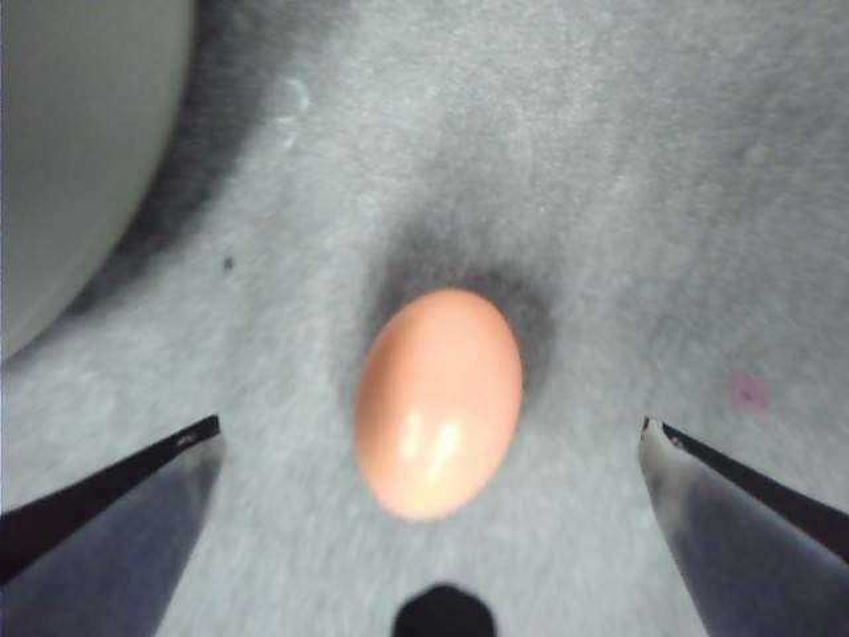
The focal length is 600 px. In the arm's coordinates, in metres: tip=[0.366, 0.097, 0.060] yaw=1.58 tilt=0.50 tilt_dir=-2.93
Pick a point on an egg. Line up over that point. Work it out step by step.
Egg: at (438, 402)
Where the gripper would land: (440, 428)
Error right in the image ~ -0.001 m
Error up in the image ~ 0.007 m
Image right, in the arm's axes = (cos(yaw), sin(yaw)) = (cos(1.58), sin(1.58)) = (-0.009, 1.000)
Image up, in the arm's axes = (-sin(yaw), cos(yaw)) = (-1.000, -0.009)
Move = error right * image right + error up * image up = -0.001 * (-0.009, 1.000) + 0.007 * (-1.000, -0.009) = (-0.007, -0.001) m
New position = tip + move = (0.366, 0.097) + (-0.007, -0.001) = (0.359, 0.096) m
Length of the move = sqrt((-0.007)**2 + (-0.001)**2) = 0.007 m
Lined up before moving (within 0.02 m)? 0.007 < 0.02, so yes
